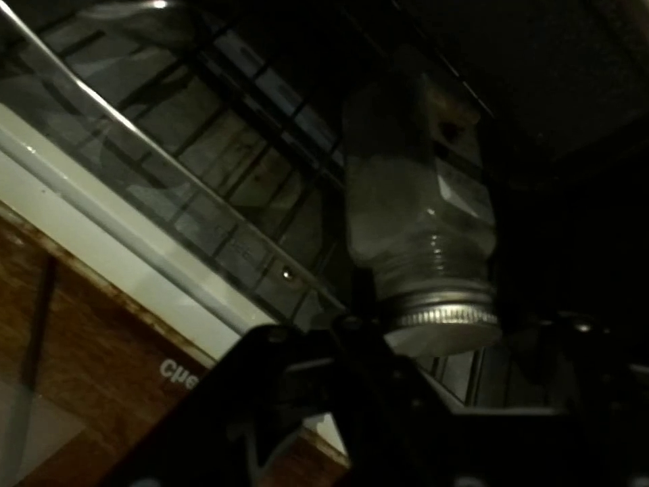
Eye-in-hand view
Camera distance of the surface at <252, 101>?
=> around 9.5 inches
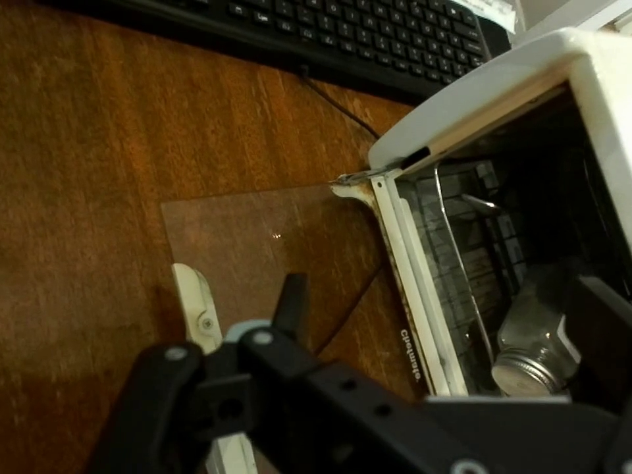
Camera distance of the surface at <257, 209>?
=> around 13.8 inches
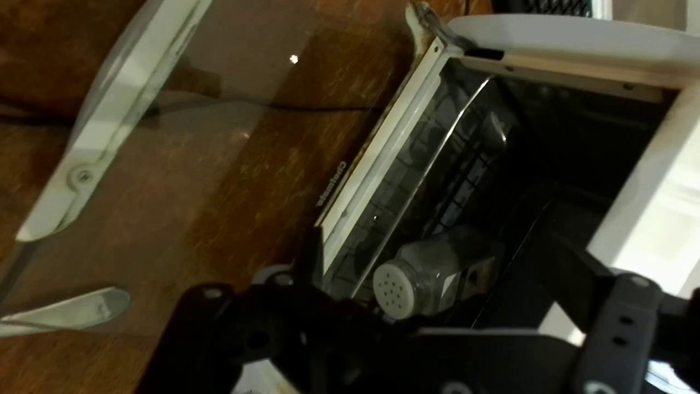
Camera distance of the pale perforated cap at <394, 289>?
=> around 11.0 inches
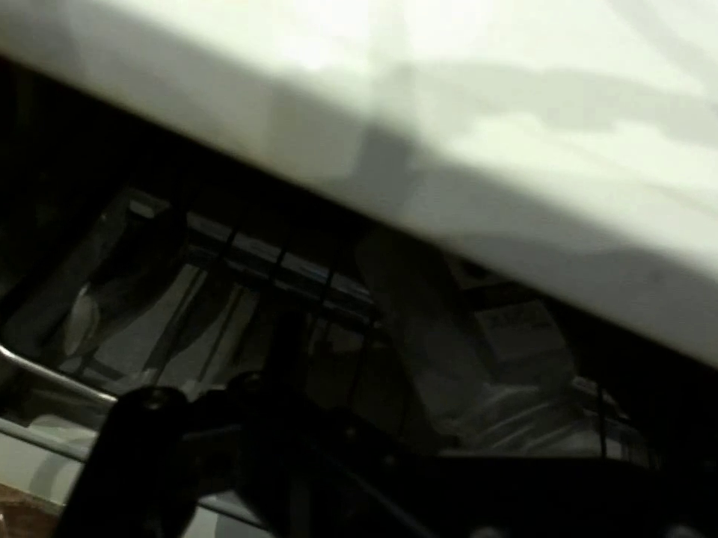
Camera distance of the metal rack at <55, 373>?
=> around 6.2 inches
